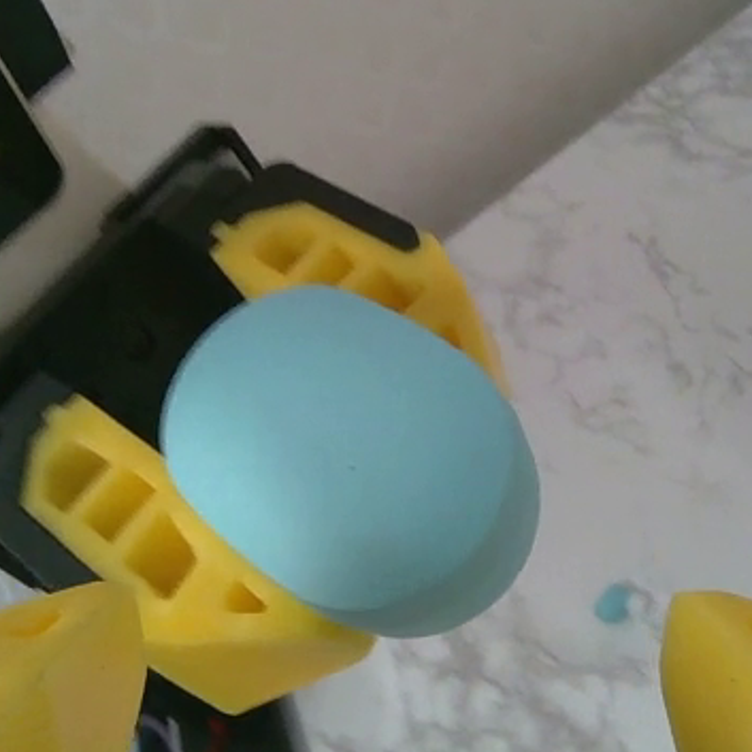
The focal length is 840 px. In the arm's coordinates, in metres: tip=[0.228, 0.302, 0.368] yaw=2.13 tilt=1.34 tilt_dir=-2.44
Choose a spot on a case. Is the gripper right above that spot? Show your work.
Case: at (344, 459)
Spot straight below the gripper: below the image
Error right in the image ≈ -0.008 m
Error up in the image ≈ 0.024 m
Image right, in the arm's axes = (cos(yaw), sin(yaw)) = (cos(2.13), sin(2.13)) = (-0.531, 0.848)
Image up, in the arm's axes = (-sin(yaw), cos(yaw)) = (-0.848, -0.531)
Move = error right × image right + error up × image up = -0.008 × (-0.531, 0.848) + 0.024 × (-0.848, -0.531) = (-0.016, -0.020) m
New position = tip + move = (0.228, 0.302) + (-0.016, -0.020) = (0.212, 0.282) m
Length of the move = √((-0.016)² + (-0.020)²) = 0.026 m
Lined up (within 0.02 m)? 0.026 ≥ 0.02, so no
